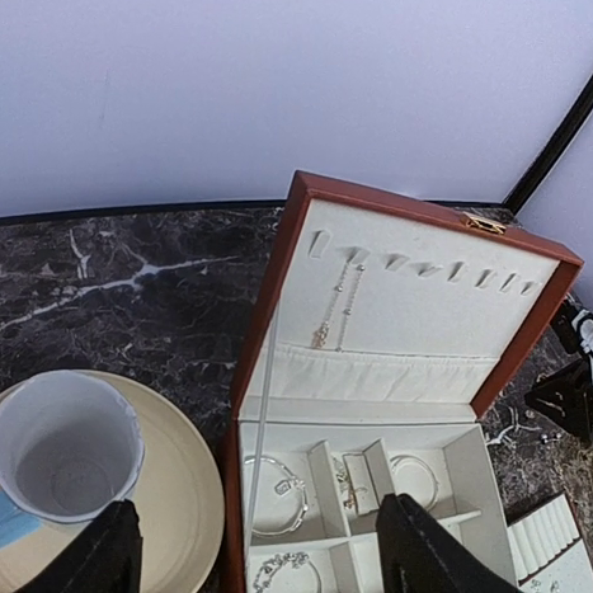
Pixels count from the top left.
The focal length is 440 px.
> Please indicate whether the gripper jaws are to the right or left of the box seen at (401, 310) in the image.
left
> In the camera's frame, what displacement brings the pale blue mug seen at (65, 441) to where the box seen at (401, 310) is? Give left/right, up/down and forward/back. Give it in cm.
22.4 to the right, 8.6 up, 2.4 forward
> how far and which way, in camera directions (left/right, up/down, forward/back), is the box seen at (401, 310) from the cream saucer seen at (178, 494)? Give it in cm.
15.5 to the right, 13.7 up, 1.2 back
